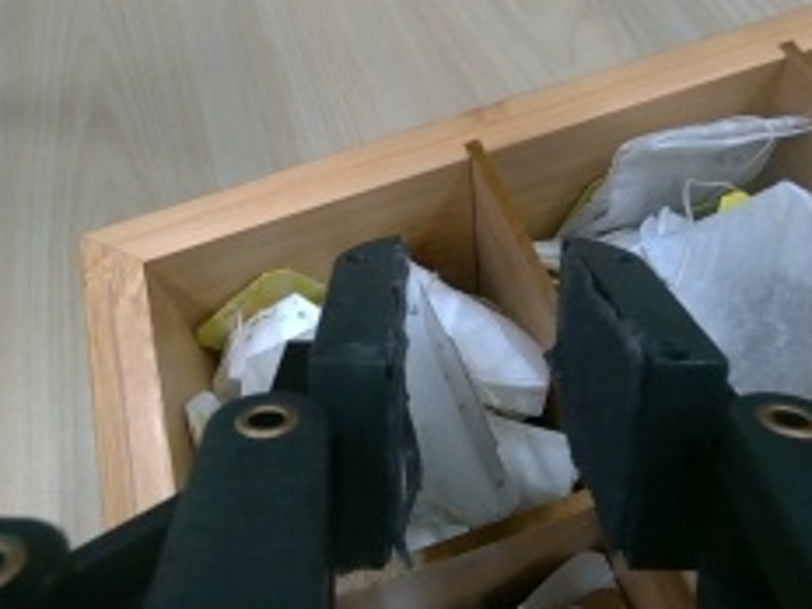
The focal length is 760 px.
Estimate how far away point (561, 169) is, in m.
0.161
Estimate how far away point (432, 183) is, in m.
0.152
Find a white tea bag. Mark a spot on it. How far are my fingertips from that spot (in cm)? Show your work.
Where the fingertips would meet: at (474, 292), depth ≈ 11.2 cm
White tea bag: at (677, 166), depth ≈ 15.1 cm
Ahead = object depth − fingertip depth = 15.1 − 11.2 = 3.9 cm
Right of the fingertips ≈ 4.3 cm
Down from the fingertips ≈ -2.3 cm
Total distance = √(ahead² + right² + down²) = √(3.9² + 4.3² + (-2.3)²) = 6.2 cm
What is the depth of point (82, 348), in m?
0.222
